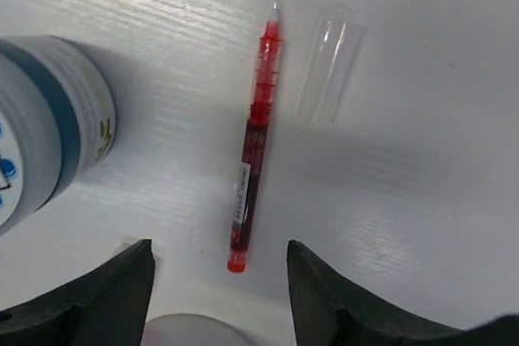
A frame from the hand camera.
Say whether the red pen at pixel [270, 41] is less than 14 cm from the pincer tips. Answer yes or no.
yes

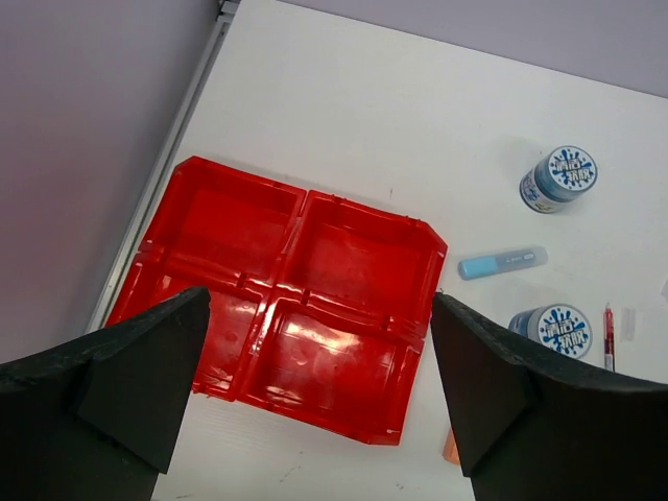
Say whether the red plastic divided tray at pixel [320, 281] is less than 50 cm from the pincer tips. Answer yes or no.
yes

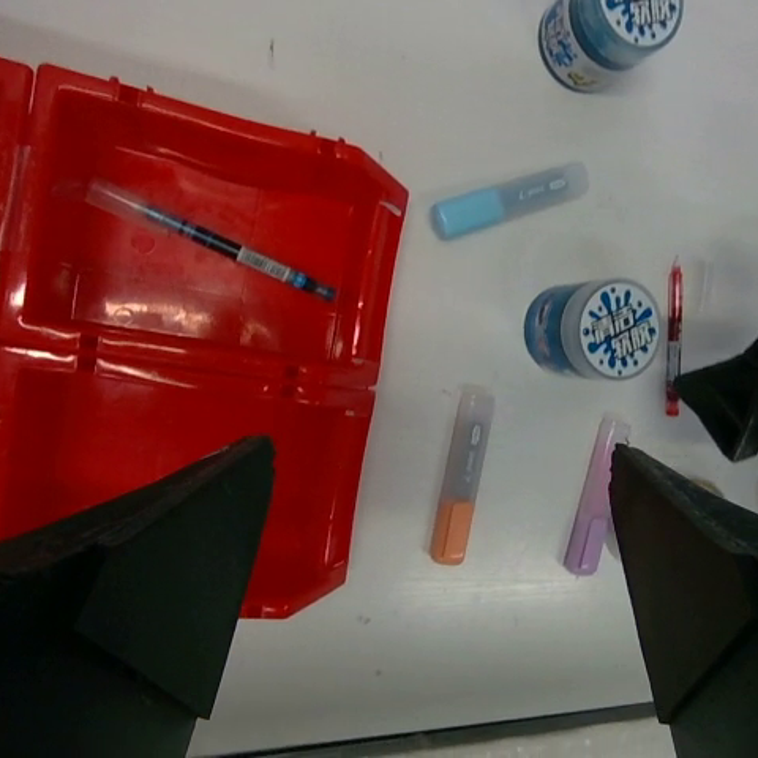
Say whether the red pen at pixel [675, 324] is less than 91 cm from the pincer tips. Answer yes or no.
yes

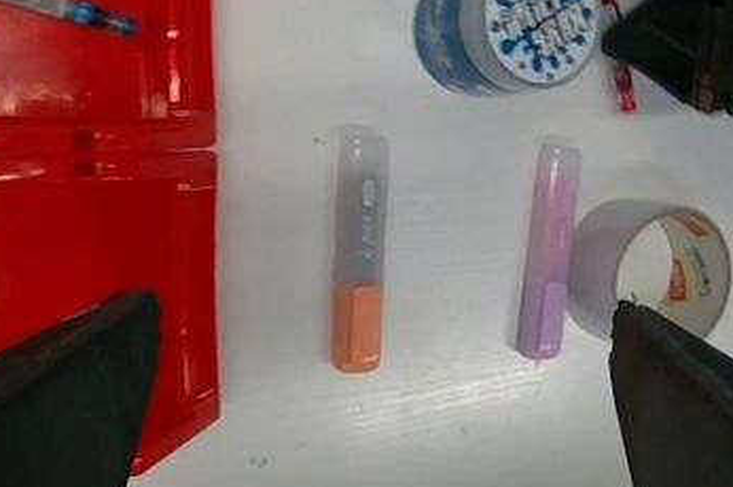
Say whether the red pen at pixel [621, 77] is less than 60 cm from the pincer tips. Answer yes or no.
yes

